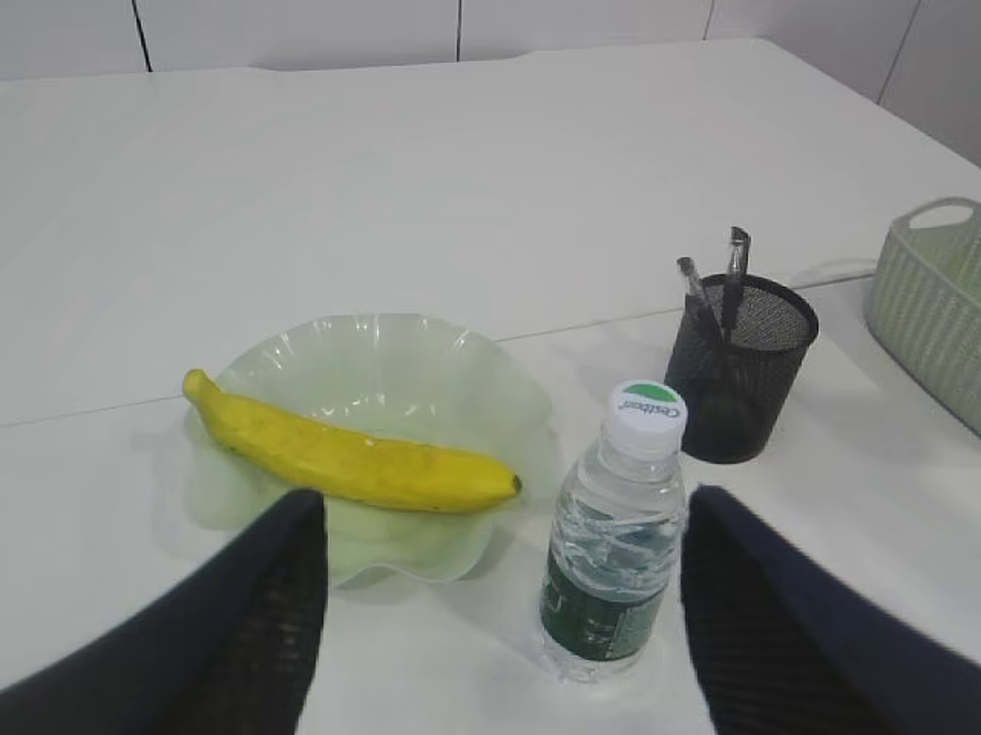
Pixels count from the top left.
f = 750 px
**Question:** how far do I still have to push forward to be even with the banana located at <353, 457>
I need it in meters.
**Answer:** 0.301 meters

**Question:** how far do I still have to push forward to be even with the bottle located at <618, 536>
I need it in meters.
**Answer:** 0.172 meters

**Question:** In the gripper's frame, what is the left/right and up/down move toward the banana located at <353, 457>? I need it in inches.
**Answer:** 3.5 inches to the left, then 6.2 inches down

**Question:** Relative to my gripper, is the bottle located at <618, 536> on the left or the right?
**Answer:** right

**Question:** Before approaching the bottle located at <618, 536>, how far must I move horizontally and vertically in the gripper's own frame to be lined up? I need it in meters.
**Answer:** 0.051 meters to the right, then 0.121 meters down

